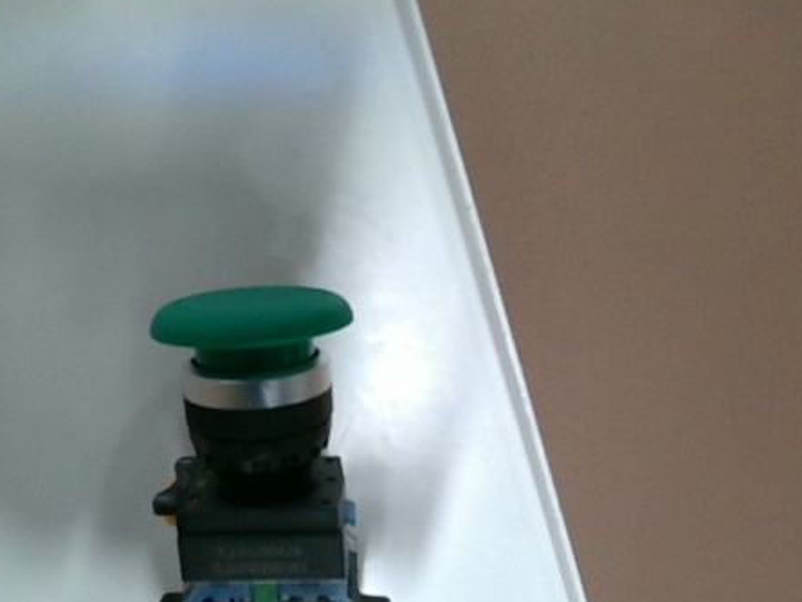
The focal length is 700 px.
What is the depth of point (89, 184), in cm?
17.2
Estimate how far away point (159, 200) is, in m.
0.174
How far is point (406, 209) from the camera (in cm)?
18.3
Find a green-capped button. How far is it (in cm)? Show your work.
Pixel: (258, 328)
Opposite edges: (150, 330), (334, 330)
Size in pixels = 334 - 150 = 184 px
Actual size ≈ 3.5 cm
Depth = focal length * actual size / size in pixels = 700 * 3.5 / 184 = 13.3 cm
